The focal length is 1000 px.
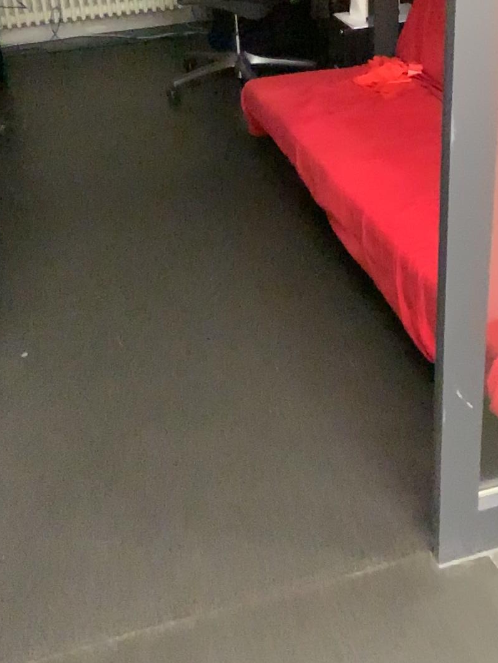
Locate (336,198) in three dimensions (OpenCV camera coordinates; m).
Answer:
(0.22, -0.34, 2.53)

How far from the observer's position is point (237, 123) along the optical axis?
384 cm

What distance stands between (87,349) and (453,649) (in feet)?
4.20

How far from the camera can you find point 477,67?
1.38 m

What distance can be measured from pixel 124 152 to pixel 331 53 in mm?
876

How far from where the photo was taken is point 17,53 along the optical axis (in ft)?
16.0

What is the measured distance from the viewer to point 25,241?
3.22 metres

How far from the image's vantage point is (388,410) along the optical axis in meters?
2.35

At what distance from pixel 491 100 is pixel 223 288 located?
153cm

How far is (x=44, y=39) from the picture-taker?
4.88m

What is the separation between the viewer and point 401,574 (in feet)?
6.30

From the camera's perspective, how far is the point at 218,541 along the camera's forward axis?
6.66ft

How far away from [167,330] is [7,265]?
690 millimetres

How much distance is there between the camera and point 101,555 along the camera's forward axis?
2020 millimetres

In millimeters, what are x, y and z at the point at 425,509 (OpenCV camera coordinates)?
(351, 351, 2007)

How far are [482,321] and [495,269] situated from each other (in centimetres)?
9

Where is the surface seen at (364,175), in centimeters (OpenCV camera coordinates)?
(30, -40, 255)
